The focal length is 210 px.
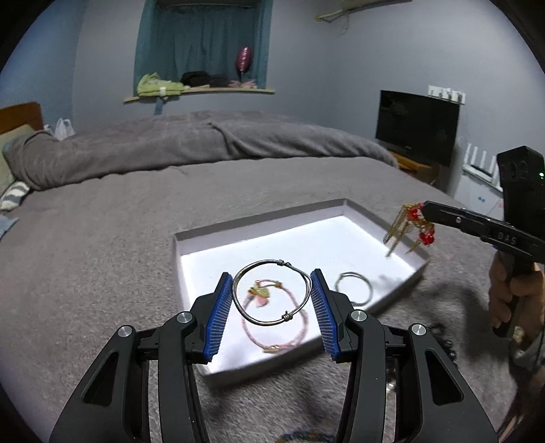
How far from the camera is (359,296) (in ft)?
0.702

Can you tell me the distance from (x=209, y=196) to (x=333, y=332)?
0.403 m

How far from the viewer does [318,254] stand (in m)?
0.279

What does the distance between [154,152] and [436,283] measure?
78.6 cm

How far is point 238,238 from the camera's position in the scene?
0.963 ft

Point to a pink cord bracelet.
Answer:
[292, 336]

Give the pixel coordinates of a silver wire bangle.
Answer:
(272, 293)

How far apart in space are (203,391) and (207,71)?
2.926 metres

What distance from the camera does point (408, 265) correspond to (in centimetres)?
25.4

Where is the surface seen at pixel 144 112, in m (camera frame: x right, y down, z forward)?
(-1.282, -1.116, 1.586)

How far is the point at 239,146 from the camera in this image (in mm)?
651

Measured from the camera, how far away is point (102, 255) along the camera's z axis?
24.6 centimetres

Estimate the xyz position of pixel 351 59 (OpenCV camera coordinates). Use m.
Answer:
(0.852, -1.798, 1.642)

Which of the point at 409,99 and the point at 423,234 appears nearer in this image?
the point at 423,234

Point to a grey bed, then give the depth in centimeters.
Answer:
(102, 220), 32.5 centimeters

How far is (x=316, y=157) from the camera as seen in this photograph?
74.4 centimetres

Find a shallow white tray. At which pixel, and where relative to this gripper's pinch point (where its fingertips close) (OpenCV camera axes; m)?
(259, 218), offset (-0.019, -0.044, 0.167)

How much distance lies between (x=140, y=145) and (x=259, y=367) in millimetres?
729

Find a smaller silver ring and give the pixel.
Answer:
(353,288)

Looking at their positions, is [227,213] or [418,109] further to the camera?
[418,109]

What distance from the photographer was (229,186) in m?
0.478

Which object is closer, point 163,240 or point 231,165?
point 163,240
